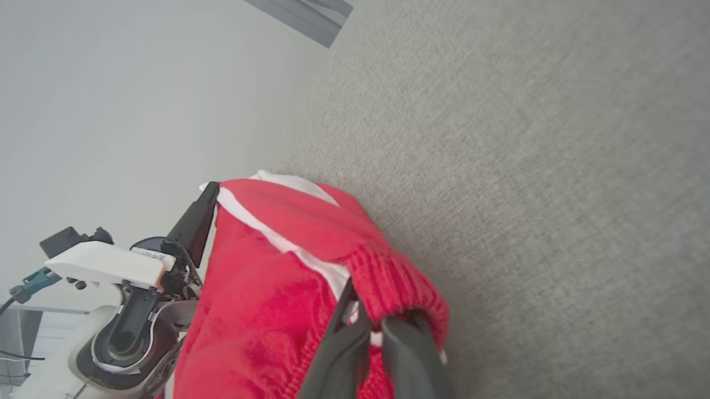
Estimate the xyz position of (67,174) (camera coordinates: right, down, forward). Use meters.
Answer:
(-0.508, -0.044, 0.649)

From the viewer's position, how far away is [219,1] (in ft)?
1.649

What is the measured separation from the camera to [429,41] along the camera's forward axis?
0.678 ft

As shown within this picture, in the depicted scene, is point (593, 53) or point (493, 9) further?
point (493, 9)

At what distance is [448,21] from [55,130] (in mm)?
657

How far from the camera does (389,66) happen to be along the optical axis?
0.773ft

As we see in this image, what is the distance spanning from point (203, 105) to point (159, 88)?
0.208ft

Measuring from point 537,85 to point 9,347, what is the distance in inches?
62.05

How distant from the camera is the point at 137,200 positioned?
27.96 inches

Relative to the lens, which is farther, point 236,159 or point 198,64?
point 236,159

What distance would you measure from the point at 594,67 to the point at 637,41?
13 millimetres

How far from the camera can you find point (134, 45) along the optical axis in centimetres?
52.4

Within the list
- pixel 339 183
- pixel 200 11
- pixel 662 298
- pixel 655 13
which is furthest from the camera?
pixel 200 11

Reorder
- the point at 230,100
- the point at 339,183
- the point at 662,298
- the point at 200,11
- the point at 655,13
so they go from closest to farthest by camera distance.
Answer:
the point at 662,298 → the point at 655,13 → the point at 339,183 → the point at 200,11 → the point at 230,100

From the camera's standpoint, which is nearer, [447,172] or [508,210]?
[508,210]

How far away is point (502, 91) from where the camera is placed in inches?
5.68

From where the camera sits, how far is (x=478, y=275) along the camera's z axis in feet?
0.398

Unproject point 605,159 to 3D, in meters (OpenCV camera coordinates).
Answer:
(0.072, -0.012, 0.100)

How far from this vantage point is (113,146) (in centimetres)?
62.5

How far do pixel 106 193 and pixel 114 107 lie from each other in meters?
0.194

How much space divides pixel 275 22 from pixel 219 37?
0.267ft

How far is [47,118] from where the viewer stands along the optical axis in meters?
0.575

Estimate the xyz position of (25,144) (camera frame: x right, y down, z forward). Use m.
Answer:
(-0.537, -0.089, 0.599)
